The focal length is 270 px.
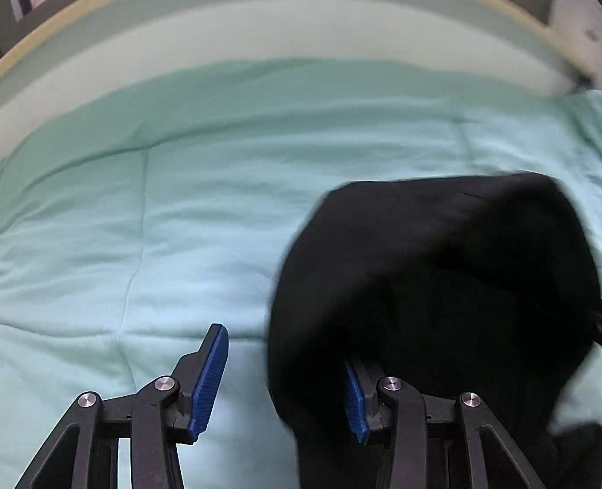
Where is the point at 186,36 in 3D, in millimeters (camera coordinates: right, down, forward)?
(-159, -308, 284)

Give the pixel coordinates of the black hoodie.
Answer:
(437, 294)

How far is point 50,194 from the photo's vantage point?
0.846ft

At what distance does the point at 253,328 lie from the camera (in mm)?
195

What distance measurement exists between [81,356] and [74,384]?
2.9 cm

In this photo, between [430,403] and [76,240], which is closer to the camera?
[430,403]

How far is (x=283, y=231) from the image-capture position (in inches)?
9.37

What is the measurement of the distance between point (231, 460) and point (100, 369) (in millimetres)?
132

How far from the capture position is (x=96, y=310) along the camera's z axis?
0.626ft

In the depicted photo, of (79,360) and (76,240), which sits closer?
(79,360)

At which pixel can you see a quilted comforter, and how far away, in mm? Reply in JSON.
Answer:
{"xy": [119, 241], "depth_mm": 227}

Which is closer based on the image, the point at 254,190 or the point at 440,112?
the point at 254,190

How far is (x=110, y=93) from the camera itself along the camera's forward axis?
0.300 m

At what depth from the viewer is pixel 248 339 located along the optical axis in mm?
191

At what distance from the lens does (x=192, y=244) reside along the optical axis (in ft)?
0.748

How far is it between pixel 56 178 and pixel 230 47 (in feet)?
1.057

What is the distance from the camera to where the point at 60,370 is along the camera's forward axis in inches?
6.15

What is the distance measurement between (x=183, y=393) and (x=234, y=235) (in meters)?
0.176

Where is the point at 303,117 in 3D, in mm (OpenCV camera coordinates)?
(5, -152, 302)
